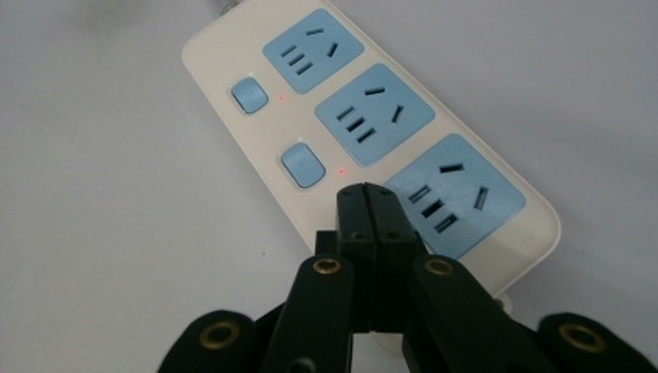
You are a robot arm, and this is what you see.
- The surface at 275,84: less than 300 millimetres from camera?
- Yes.
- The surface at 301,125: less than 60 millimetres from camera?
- No.
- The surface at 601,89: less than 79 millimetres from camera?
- No.
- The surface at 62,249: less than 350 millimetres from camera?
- Yes.
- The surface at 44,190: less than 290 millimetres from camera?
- Yes.
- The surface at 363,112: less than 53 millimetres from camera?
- No.
